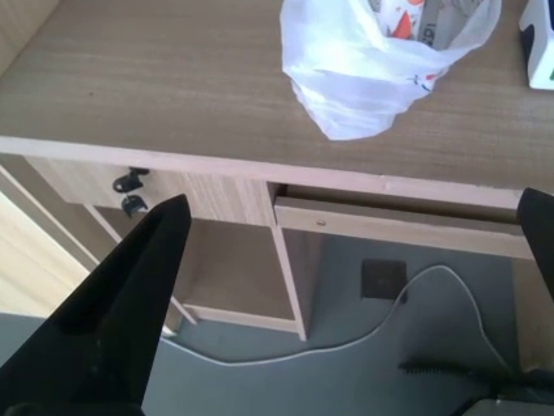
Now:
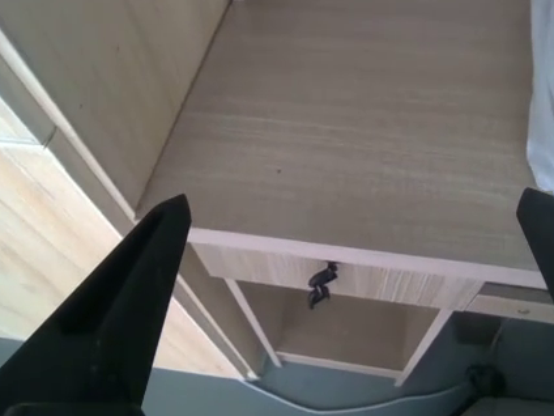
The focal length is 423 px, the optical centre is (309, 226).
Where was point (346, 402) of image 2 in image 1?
[255, 355]
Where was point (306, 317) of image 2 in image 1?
[215, 274]
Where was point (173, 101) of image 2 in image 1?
[12, 40]
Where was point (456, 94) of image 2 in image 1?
[259, 34]
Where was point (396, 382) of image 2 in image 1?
[300, 336]
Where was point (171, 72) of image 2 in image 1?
[8, 14]
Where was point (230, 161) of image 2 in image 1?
[53, 87]
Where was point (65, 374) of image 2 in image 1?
on the gripper
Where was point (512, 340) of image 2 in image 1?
[416, 299]
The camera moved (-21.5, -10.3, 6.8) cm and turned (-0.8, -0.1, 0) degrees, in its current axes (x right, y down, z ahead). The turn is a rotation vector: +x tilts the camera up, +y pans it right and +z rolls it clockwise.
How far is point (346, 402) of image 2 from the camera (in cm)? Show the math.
Match in image 1: (255, 355)
Lens distortion: small
Without the rotation = (255, 355) rotated by (0.8, 0.1, 0) degrees = (256, 349)
Parallax in x = 256 - 346 = -90 px
Pixels from centre = 256 - 309 = -53 px
Depth = (focal length * move right - pixels from centre * move ahead) / parallax = (423 * (-21.5) - (-53) * 6.8) / (-90) = (-9094.5 - (-360.4)) / (-90) = -8734.1 / (-90) = 97.0 cm
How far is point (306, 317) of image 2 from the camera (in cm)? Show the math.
Match in image 1: (215, 274)
Lens distortion: small
Without the rotation = (215, 274) rotated by (0.8, 0.1, 0) degrees = (216, 268)
Parallax in x = 216 - 306 = -90 px
Pixels from centre = 216 - 309 = -93 px
Depth = (focal length * move right - pixels from centre * move ahead) / parallax = (423 * (-21.5) - (-93) * 6.8) / (-90) = (-9094.5 - (-632.4)) / (-90) = -8462.1 / (-90) = 94.0 cm
